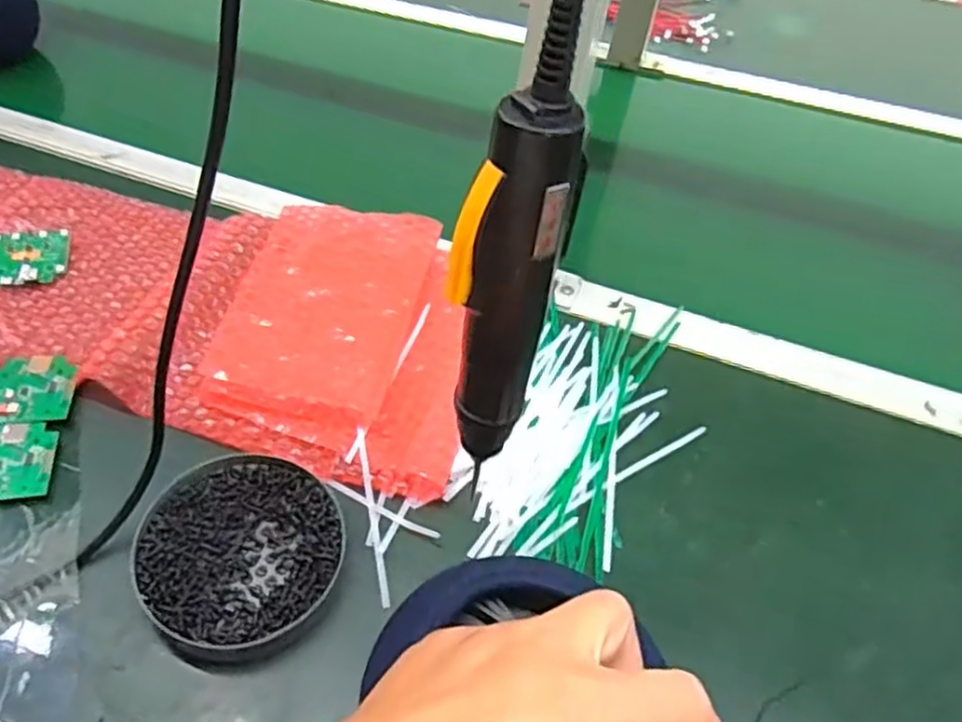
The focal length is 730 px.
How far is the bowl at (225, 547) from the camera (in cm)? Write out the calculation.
Edges: (131, 556), (344, 556)
Physical size ≈ 11.9 cm
Size in the image = 344 - 131 = 213 px
Depth = focal length × physical size / size in the image = 730 × 11.9 / 213 = 40.8 cm
